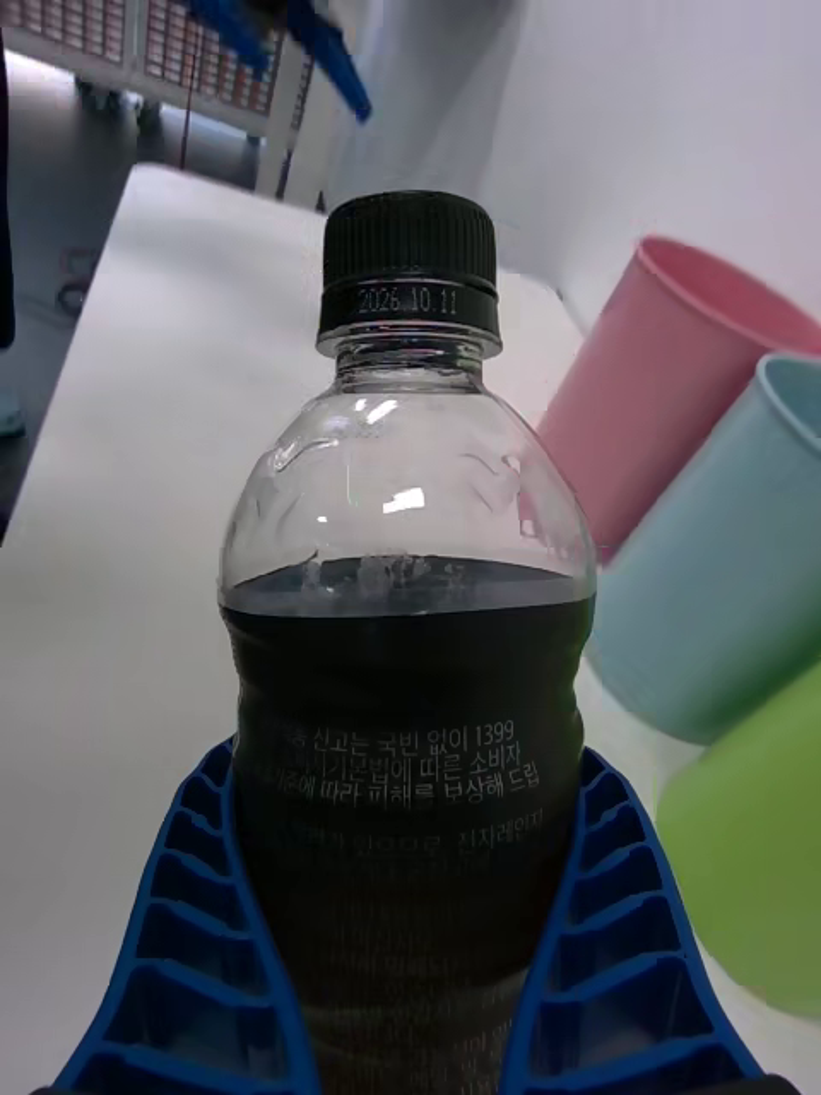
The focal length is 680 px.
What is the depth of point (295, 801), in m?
0.10
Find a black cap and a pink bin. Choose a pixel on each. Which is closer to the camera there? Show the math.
Black cap: at (402, 257), depth ≈ 11.2 cm
Pink bin: at (674, 339), depth ≈ 45.1 cm
Depths: 11.2 < 45.1
Answer: black cap
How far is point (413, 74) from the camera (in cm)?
194.3
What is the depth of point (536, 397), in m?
0.75
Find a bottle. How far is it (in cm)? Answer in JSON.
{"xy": [409, 613], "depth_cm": 9.6}
